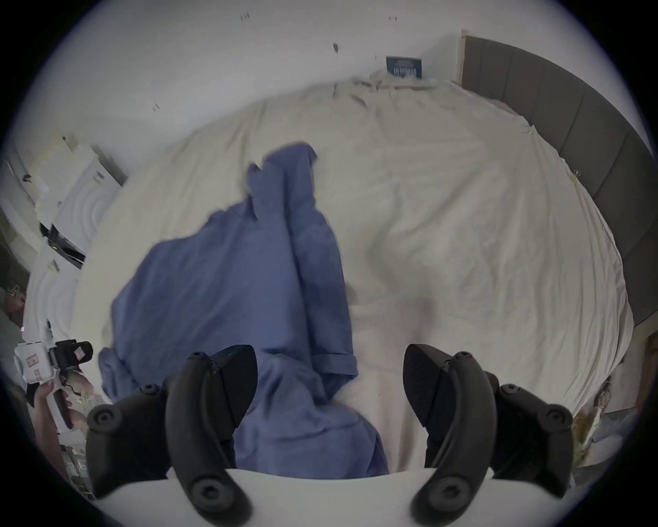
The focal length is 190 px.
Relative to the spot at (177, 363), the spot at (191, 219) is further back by 107 millimetres.
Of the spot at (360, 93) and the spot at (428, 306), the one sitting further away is the spot at (360, 93).
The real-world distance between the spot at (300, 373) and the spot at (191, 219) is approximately 313 millimetres.
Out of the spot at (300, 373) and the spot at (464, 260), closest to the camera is the spot at (300, 373).
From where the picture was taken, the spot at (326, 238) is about 212 millimetres away.
